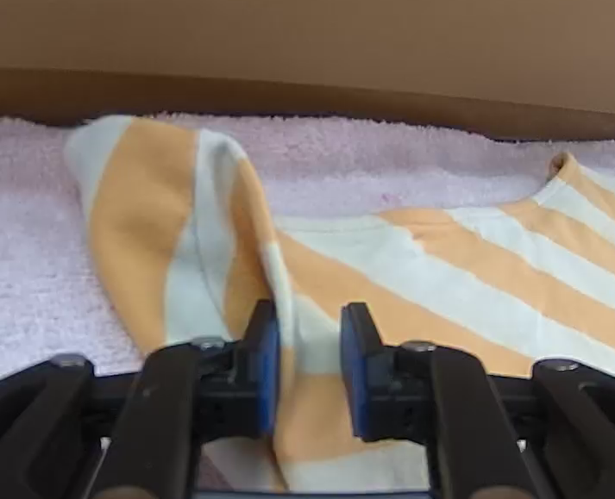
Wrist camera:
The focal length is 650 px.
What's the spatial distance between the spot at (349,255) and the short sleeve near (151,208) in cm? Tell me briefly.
6.9 centimetres or so.
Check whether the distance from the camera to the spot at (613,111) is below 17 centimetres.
no
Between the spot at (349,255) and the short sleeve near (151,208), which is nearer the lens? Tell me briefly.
Should be the short sleeve near (151,208).
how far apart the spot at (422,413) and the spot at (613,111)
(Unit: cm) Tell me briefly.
I'd say 36.7 centimetres.
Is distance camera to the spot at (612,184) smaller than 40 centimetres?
yes
